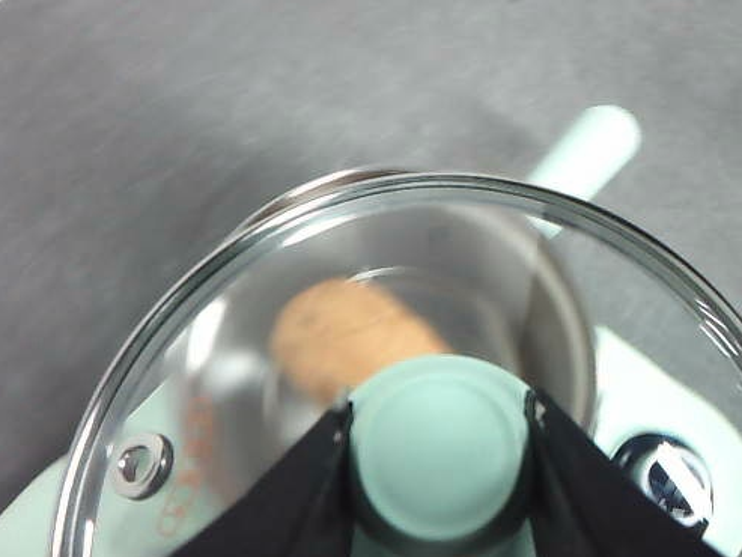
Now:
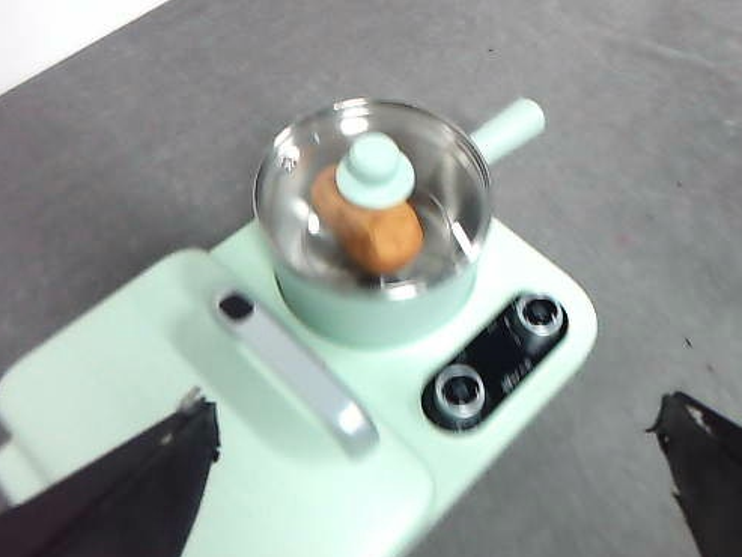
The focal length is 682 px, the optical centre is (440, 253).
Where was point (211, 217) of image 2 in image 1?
[134, 319]
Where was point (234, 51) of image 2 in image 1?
[142, 42]
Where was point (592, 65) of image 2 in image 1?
[664, 9]
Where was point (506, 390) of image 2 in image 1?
out of view
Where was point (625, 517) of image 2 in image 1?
out of view
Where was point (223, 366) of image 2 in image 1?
out of view
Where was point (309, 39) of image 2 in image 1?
[251, 11]
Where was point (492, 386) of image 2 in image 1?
out of view
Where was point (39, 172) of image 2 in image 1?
out of view
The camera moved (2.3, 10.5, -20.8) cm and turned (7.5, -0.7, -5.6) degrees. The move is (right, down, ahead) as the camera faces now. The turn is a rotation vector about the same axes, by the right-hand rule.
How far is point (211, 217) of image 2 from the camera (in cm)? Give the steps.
Match in image 1: (134, 319)
Lens distortion: small
Corrected for the turn = (134, 319) rotated by (-7.5, 0.7, 5.6) degrees = (129, 379)
Disparity in y = 379 - 217 = 162 px
Pixels from centre = 379 - 253 = 126 px
Depth = (focal length × move down - pixels from centre × move ahead) / disparity = (682 × 10.5 - 126 × (-20.8)) / 162 = (7161 - (-2620.8)) / 162 = 9781.8 / 162 = 60.4 cm
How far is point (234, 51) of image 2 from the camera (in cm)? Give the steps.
Match in image 1: (142, 42)
Lens distortion: small
Corrected for the turn = (142, 42) rotated by (-7.5, 0.7, 5.6) degrees = (178, 111)
Disparity in y = 111 - 51 = 60 px
Pixels from centre = 111 - 253 = -142 px
Depth = (focal length × move down - pixels from centre × move ahead) / disparity = (682 × 10.5 - (-142) × (-20.8)) / 60 = (7161 - 2953.6) / 60 = 4207.4 / 60 = 70.1 cm
